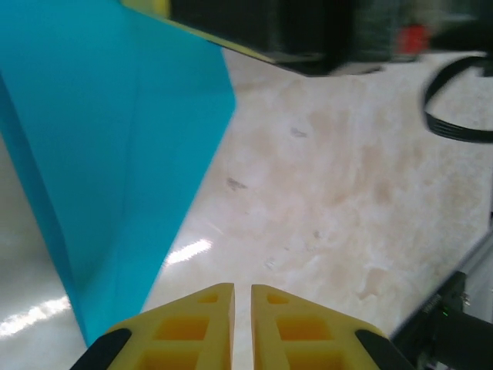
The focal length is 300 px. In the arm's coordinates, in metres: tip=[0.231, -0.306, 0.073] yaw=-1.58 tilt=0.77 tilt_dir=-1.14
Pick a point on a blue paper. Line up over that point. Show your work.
Blue paper: at (113, 122)
Spot straight below the gripper: (160, 249)
Offset right in the image ~ -0.018 m
Offset up in the image ~ 0.055 m
Image right, in the arm's axes = (cos(yaw), sin(yaw)) = (cos(-1.58), sin(-1.58)) = (-0.009, -1.000)
Image up, in the arm's axes = (-sin(yaw), cos(yaw)) = (1.000, -0.009)
Move = offset right * image right + offset up * image up = -0.018 * (-0.009, -1.000) + 0.055 * (1.000, -0.009) = (0.055, 0.018) m
Goal = tip + move = (0.231, -0.306) + (0.055, 0.018) = (0.286, -0.288) m
Distance to move = sqrt(0.055**2 + 0.018**2) = 0.058 m
Lined up already (within 0.02 m)? 0.058 >= 0.02, so no
